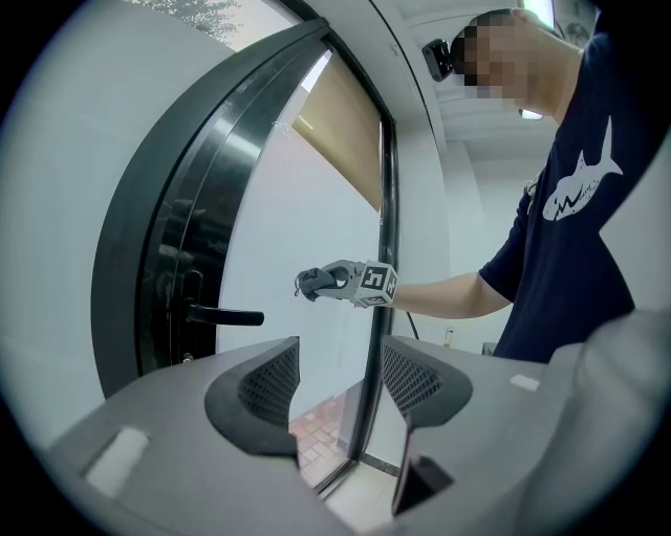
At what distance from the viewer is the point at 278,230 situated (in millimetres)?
343

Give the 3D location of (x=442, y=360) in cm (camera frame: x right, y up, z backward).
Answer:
(5.3, -4.8, -6.5)

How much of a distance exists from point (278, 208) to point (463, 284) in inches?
18.42

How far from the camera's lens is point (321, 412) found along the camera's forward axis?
1.550 feet

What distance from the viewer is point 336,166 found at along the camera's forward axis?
1.640 feet

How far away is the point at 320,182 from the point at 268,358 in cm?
47.7

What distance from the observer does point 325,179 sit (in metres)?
0.461

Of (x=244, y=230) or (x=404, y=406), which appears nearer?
(x=404, y=406)

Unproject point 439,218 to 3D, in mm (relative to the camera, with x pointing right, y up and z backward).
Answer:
(584, 275, -794)

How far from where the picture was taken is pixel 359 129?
24.43 inches

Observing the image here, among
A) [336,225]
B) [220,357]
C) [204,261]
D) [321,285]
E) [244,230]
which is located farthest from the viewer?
[336,225]

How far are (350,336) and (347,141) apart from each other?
78.6 centimetres

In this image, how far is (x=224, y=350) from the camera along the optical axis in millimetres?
243

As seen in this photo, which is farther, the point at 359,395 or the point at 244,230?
the point at 359,395

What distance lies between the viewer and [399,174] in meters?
0.952

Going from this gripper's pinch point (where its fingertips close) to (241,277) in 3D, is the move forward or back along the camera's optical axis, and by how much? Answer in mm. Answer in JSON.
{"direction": "forward", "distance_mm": 169}

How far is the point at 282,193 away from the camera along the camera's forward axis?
1.133ft

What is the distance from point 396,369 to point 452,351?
0.040 meters

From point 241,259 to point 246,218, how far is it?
8.2 cm

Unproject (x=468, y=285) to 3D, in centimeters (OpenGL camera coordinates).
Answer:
(30.6, -4.5, -30.8)

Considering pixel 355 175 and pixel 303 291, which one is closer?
pixel 303 291

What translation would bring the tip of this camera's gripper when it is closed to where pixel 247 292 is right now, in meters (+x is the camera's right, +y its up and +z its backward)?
(-0.187, 0.000, -0.179)

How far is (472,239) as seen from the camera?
1.089m

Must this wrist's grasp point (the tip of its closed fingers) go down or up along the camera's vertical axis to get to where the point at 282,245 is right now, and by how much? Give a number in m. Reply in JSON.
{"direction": "up", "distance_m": 0.102}

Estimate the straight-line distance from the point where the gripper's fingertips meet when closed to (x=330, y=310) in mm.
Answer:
400

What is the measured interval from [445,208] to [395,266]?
1.485 feet

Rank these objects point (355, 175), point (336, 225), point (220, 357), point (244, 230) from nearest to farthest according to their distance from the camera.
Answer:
point (220, 357) → point (244, 230) → point (336, 225) → point (355, 175)
